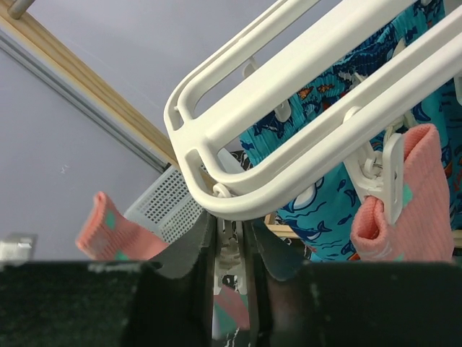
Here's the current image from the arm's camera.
- end effector to the white clip at (x=283, y=111) axial: 4 inches.
- jaw tip to the blue shark-print cloth at (x=320, y=215) distance: 7 inches.
- left or right the white clip at (x=283, y=111): Right.
